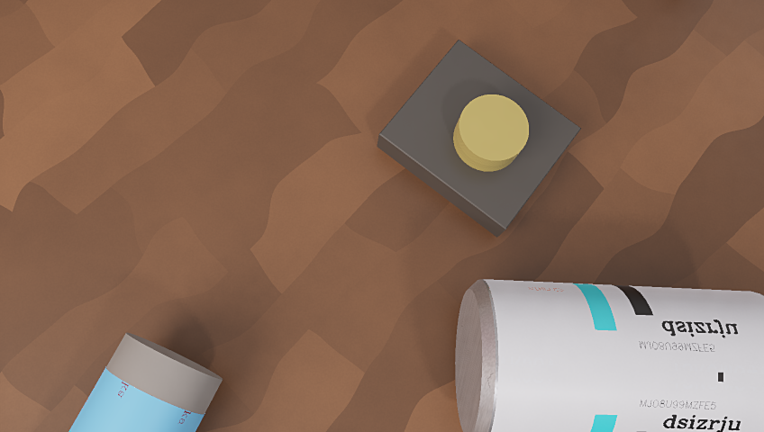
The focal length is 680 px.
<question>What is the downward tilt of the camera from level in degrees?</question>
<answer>approximately 76°</answer>
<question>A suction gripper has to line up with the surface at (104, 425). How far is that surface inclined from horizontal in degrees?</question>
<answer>approximately 16°</answer>
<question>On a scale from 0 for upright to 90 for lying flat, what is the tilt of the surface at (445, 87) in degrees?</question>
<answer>approximately 90°</answer>
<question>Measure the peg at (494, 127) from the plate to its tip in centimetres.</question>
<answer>approximately 1.5 cm</answer>
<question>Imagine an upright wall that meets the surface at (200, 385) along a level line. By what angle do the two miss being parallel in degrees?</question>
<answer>approximately 37°</answer>
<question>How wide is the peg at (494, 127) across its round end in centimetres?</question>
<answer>approximately 3.1 cm</answer>
